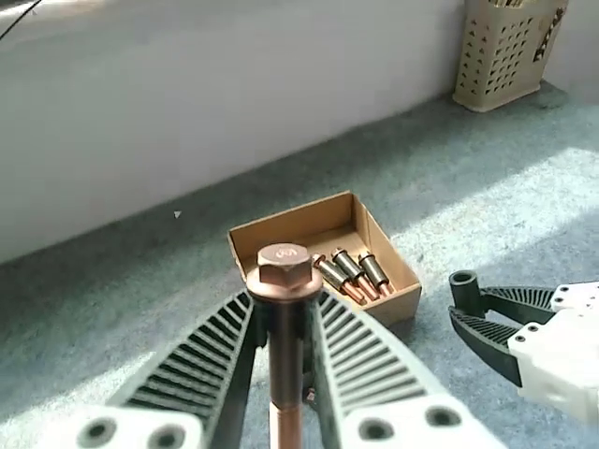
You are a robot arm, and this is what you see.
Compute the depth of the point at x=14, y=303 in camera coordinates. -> 48.5 centimeters
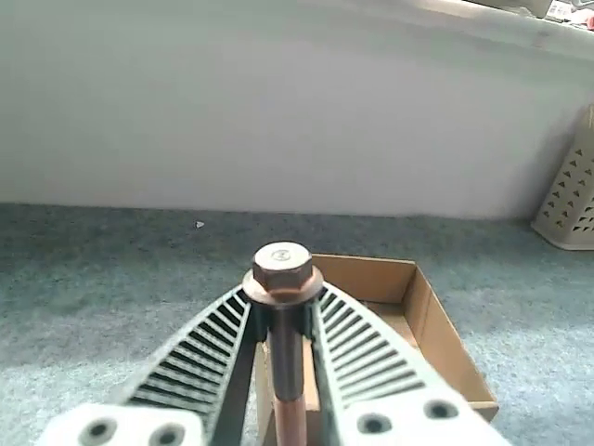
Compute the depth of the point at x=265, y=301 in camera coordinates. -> 11.0 centimeters
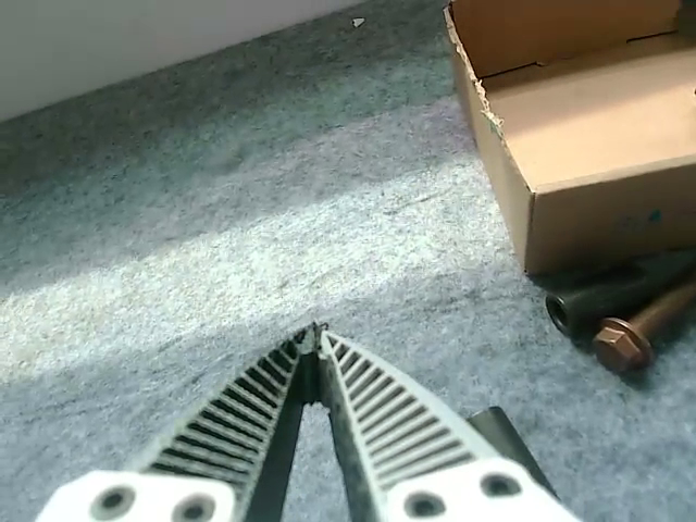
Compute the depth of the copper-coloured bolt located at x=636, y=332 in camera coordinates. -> 17.3 centimeters
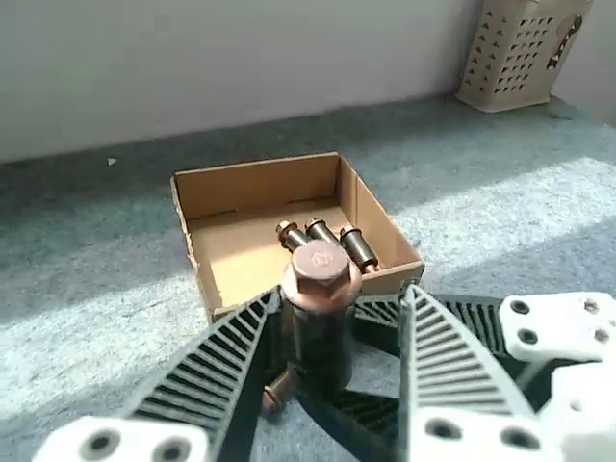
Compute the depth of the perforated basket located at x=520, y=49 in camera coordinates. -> 57.6 centimeters
